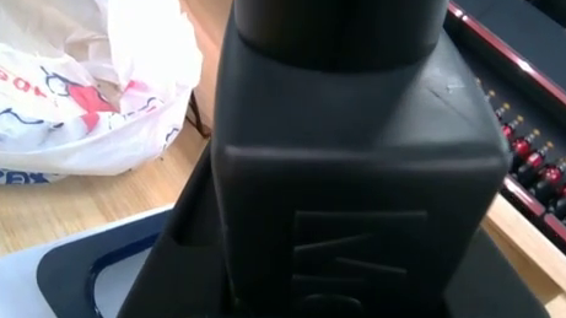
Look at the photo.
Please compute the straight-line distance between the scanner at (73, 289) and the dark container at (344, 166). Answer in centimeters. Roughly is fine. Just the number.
10

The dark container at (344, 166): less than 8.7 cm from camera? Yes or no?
Yes.

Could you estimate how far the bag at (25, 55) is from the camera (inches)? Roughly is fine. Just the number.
12

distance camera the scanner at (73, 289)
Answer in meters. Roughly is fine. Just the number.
0.11

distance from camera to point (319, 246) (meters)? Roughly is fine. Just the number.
0.06

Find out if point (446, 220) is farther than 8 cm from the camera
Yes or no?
No.

